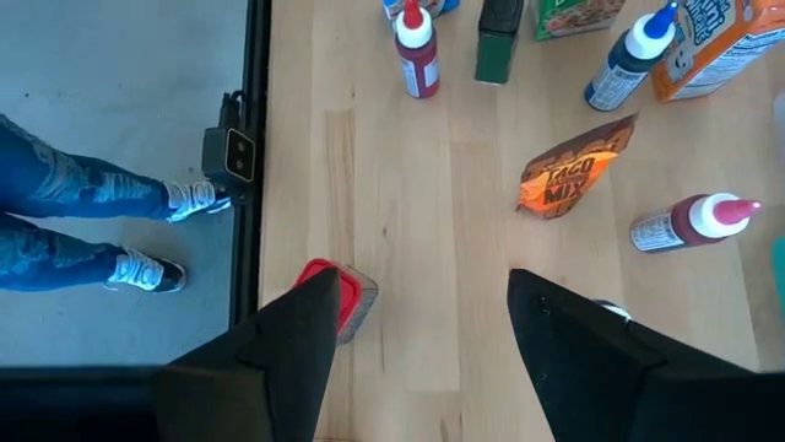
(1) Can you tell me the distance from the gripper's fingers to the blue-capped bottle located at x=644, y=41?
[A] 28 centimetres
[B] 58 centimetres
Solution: [A]
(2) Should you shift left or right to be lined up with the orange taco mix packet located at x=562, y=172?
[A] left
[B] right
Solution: [B]
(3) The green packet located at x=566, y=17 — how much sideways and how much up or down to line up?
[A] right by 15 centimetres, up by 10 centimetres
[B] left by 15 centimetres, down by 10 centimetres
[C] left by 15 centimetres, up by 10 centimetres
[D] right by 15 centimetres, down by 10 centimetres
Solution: [A]
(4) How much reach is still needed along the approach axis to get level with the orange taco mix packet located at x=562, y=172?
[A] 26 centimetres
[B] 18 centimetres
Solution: [B]
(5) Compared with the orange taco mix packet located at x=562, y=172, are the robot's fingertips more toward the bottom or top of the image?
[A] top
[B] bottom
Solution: [B]
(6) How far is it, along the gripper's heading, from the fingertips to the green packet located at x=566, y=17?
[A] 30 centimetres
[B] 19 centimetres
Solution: [A]
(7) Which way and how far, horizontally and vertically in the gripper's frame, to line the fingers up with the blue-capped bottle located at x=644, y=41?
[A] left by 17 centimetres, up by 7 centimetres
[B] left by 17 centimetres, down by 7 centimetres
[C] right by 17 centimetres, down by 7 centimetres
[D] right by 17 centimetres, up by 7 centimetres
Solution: [D]
